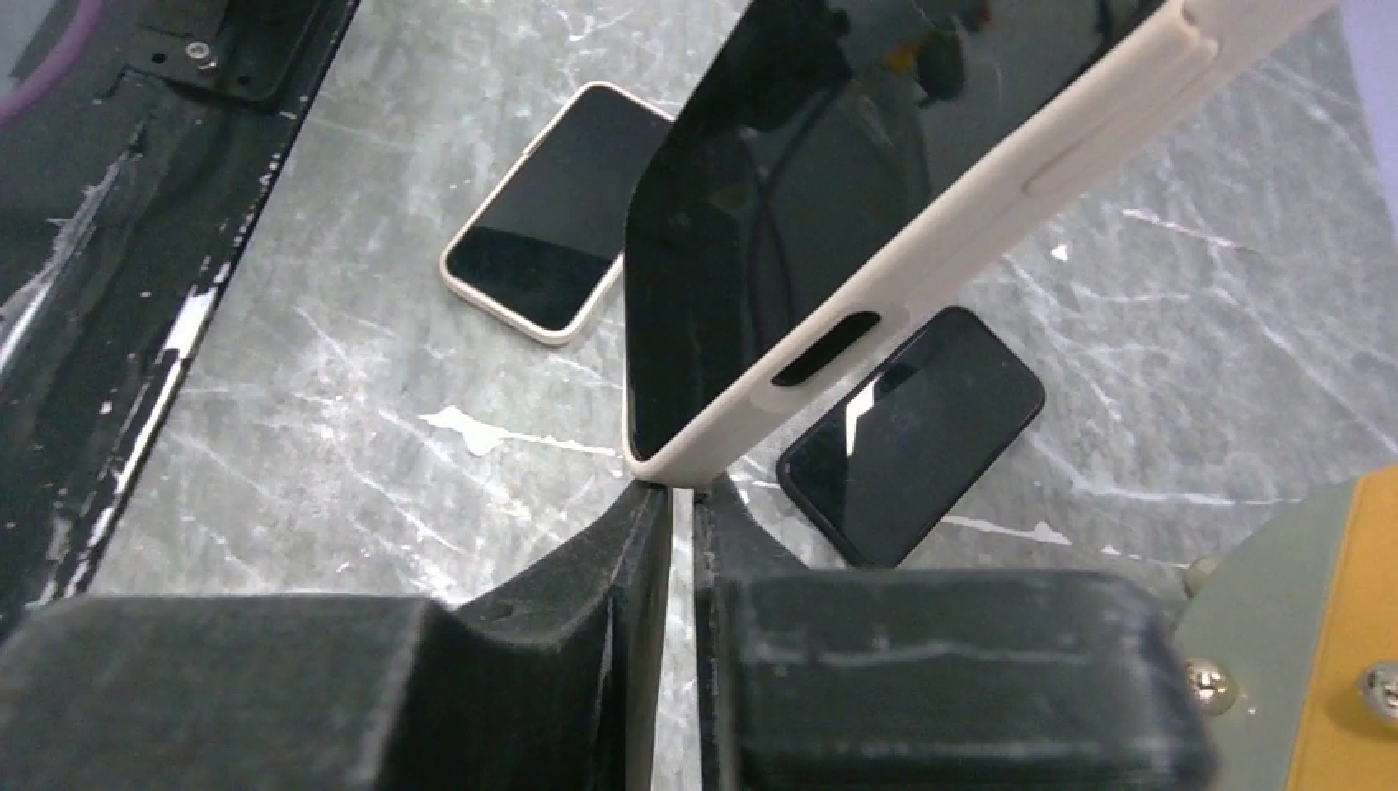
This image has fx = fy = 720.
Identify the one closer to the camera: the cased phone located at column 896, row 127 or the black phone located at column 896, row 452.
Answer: cased phone
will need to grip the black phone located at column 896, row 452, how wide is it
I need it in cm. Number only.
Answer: 7.5
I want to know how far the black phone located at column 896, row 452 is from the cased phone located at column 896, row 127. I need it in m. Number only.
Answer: 0.290
